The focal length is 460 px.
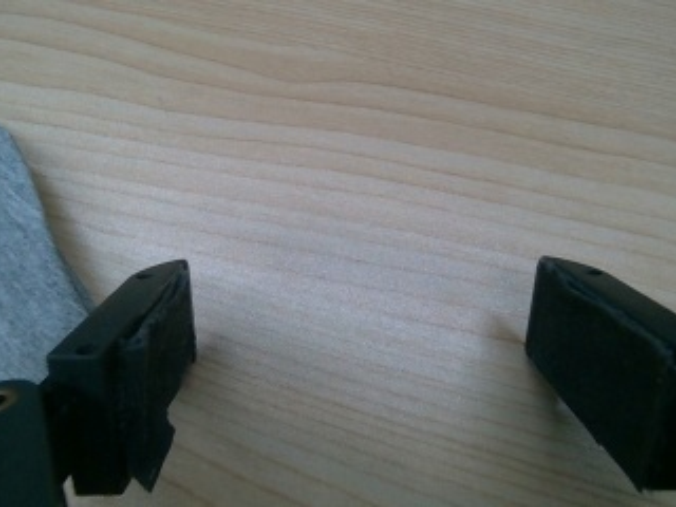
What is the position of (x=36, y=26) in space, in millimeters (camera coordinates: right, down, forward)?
(-108, -82, 160)

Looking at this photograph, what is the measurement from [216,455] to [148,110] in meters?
0.103

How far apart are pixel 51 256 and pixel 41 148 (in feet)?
0.130

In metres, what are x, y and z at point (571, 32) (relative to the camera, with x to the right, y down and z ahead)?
(0.080, -0.076, 0.160)

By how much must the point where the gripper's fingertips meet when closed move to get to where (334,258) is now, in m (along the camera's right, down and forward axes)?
(-0.005, -0.005, 0.006)

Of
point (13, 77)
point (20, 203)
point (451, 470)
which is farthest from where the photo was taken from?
point (13, 77)

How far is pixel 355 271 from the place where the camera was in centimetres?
11.7

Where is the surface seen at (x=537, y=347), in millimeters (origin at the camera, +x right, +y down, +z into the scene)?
(45, 21, 106)

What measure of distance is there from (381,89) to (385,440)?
104 mm

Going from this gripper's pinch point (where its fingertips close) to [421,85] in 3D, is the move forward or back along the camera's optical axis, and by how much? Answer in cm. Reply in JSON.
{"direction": "forward", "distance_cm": 3.5}

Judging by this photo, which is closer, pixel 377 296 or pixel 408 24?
pixel 377 296

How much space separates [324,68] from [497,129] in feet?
0.192

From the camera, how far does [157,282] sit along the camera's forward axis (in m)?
0.079

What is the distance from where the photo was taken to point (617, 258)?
120 millimetres

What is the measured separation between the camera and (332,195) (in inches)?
5.01

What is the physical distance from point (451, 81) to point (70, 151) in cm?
11.9

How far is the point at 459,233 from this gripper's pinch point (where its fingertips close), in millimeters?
31

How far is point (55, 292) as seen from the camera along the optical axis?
0.110 m

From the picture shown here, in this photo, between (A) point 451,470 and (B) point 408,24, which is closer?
(A) point 451,470

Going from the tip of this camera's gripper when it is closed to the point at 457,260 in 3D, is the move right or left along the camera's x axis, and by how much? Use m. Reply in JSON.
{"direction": "right", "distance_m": 0.026}

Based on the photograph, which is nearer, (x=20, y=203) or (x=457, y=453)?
(x=457, y=453)

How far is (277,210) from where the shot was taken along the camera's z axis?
0.409 feet

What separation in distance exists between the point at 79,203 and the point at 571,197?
13.6 cm

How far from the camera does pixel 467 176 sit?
0.429ft

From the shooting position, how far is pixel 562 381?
8.7 centimetres

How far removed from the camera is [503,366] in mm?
107

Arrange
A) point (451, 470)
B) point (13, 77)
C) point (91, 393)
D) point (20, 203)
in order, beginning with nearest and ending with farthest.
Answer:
point (91, 393), point (451, 470), point (20, 203), point (13, 77)
